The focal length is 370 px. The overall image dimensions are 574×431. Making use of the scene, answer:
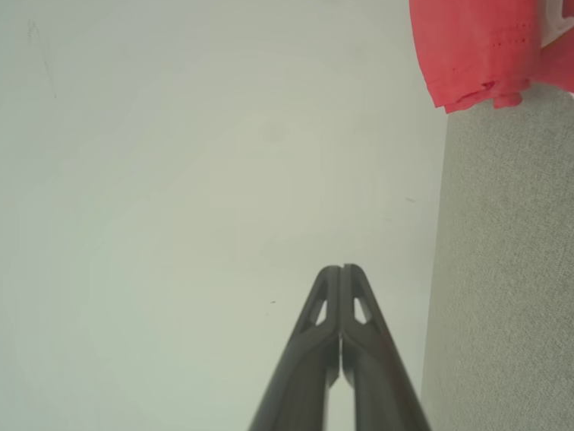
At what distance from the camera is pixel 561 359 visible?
17.9cm

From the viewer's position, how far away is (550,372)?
18.7 cm

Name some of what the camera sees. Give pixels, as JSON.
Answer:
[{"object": "garment", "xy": [507, 32]}]

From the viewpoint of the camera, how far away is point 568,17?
0.15 meters

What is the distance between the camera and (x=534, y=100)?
0.22 m

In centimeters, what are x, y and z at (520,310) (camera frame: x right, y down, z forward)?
(15.7, 6.3, 22.5)

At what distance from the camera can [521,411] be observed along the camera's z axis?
0.22 m

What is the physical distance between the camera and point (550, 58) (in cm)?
15.7

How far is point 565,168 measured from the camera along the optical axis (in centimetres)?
18.8

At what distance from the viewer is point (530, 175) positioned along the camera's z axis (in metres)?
0.22
